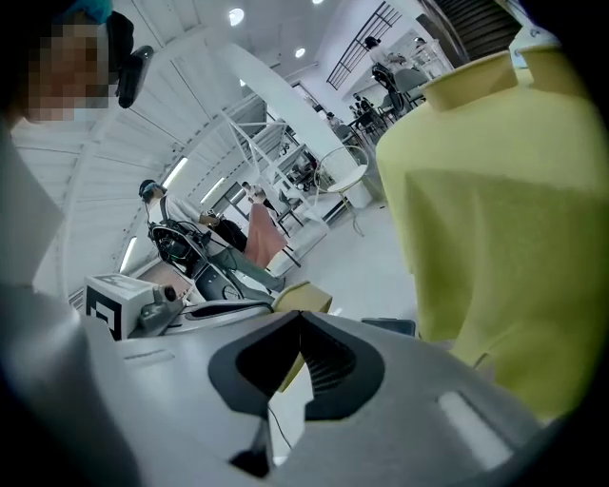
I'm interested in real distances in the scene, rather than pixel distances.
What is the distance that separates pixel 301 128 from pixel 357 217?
45.96 inches

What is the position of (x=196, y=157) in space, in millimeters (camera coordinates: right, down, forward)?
(-2482, -1963, 2652)

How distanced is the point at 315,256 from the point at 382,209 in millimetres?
898

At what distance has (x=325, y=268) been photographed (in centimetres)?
137.6

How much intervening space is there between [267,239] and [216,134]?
9.852 ft

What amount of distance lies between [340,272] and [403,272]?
1.727 feet

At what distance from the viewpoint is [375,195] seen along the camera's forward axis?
1.543 m

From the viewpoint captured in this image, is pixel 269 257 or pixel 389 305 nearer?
pixel 389 305

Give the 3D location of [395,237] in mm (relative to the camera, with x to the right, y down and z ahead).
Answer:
(729, -27, 1010)

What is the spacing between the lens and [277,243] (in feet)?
5.378

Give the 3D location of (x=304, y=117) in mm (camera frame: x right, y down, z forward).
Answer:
(30, -1297, 1238)

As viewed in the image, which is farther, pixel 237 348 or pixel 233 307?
pixel 233 307

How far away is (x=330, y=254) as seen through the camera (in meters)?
1.486

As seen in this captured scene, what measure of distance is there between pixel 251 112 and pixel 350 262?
218.7cm

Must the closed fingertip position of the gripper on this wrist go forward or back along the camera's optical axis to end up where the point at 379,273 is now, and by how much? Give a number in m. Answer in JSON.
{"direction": "forward", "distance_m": 0.804}

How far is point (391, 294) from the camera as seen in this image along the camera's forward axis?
747 millimetres

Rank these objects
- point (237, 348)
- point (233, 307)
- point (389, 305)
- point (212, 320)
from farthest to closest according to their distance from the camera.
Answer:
1. point (389, 305)
2. point (233, 307)
3. point (212, 320)
4. point (237, 348)

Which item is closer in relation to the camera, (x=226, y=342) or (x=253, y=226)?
(x=226, y=342)

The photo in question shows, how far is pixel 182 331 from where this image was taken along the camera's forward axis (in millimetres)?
91

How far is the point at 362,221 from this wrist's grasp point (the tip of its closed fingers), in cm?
155.6

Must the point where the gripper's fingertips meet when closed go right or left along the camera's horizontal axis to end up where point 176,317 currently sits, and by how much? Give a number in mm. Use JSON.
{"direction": "left", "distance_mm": 125}

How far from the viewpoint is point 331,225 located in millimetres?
1914

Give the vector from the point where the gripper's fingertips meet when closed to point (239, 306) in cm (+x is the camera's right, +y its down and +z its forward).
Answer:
(-6.4, 2.1, 3.9)

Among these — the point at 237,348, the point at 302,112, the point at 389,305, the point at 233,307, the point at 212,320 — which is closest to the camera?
the point at 237,348

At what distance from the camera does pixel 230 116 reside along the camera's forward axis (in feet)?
4.171

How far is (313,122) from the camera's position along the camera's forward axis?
1.260 m

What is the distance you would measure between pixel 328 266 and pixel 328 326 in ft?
4.331
